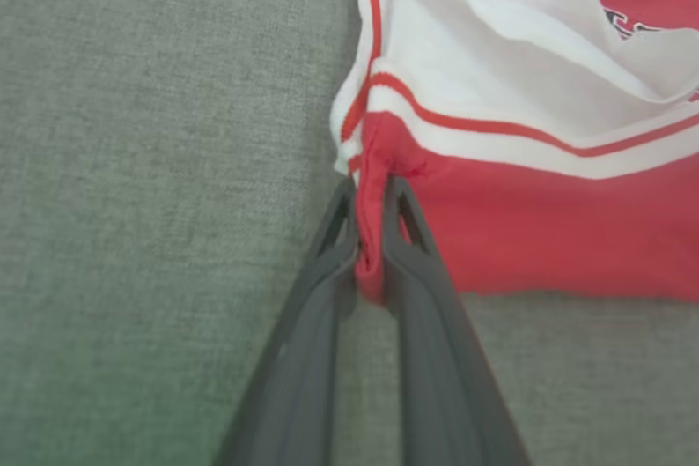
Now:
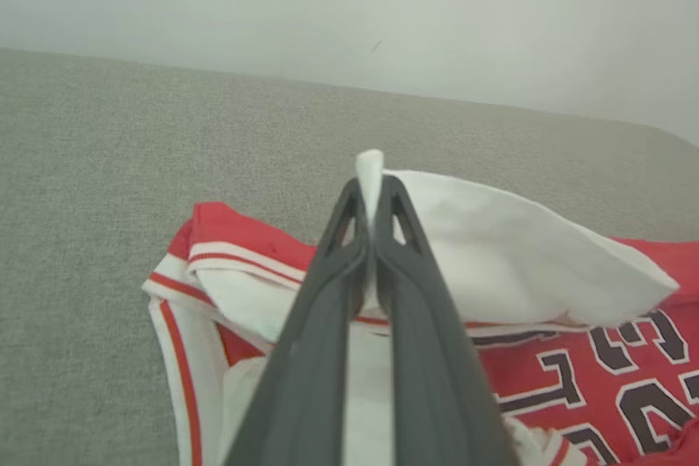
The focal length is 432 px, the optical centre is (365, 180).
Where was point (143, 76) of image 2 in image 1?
out of view
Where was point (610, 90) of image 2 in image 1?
out of view
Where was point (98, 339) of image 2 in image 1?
[242, 17]
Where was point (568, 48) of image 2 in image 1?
out of view
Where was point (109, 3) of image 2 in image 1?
out of view
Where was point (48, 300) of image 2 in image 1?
out of view
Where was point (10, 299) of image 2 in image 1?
out of view
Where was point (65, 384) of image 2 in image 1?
[207, 46]
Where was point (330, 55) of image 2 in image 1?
out of view
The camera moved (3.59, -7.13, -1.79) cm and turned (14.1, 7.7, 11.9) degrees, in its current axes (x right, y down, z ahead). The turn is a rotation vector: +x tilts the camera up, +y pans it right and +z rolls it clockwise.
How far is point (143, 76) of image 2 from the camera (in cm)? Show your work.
Match in image 1: out of view, so can't triangulate
Depth ≈ 33.5 cm
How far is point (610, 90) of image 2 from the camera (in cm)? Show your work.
Match in image 1: out of view, so can't triangulate
Depth ≈ 75.1 cm
